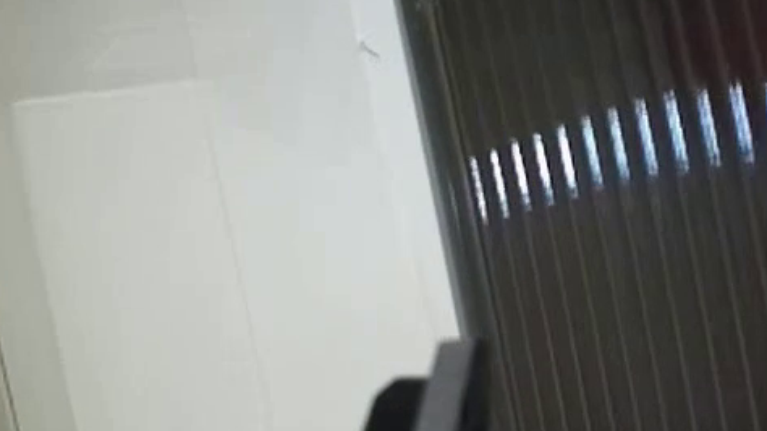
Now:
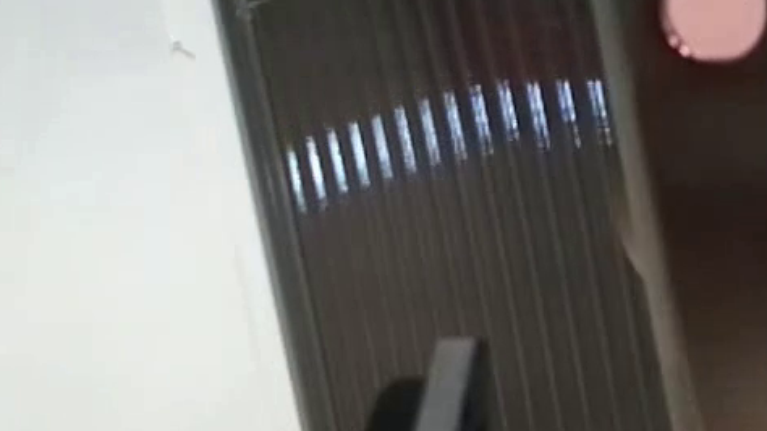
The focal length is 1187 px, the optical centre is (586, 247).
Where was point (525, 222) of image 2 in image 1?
[720, 258]
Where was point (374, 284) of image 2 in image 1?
[555, 320]
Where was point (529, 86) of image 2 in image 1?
[727, 89]
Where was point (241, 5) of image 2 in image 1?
out of view
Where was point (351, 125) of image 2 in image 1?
[532, 134]
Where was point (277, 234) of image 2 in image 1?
[458, 255]
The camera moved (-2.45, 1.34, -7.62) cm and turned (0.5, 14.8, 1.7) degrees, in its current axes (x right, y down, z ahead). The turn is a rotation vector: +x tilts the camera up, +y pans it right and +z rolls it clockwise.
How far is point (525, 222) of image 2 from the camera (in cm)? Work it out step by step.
Same point in image 1: (720, 258)
Lens distortion: small
With the camera's turn undone = (720, 258) rotated by (-0.5, -14.8, -1.7) degrees = (412, 269)
Parallax in x = 412 − 525 = -113 px
Pixels from centre = 412 − 586 = -174 px
Depth = (focal length × move right − pixels from centre × move ahead) ÷ parallax = (1187 × (-2.45) − (-174) × (-7.62)) ÷ (-113) = (-2908.15 − 1325.88) ÷ (-113) = -4234.03 ÷ (-113) = 37.5 cm
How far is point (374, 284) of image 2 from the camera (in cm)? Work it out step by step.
Same point in image 1: (555, 320)
Lens distortion: small
With the camera's turn undone = (555, 320) rotated by (-0.5, -14.8, -1.7) degrees = (241, 339)
Parallax in x = 241 − 374 = -133 px
Pixels from centre = 241 − 586 = -345 px
Depth = (focal length × move right − pixels from centre × move ahead) ÷ parallax = (1187 × (-2.45) − (-345) × (-7.62)) ÷ (-133) = (-2908.15 − 2628.9) ÷ (-133) = -5537.05 ÷ (-133) = 41.6 cm
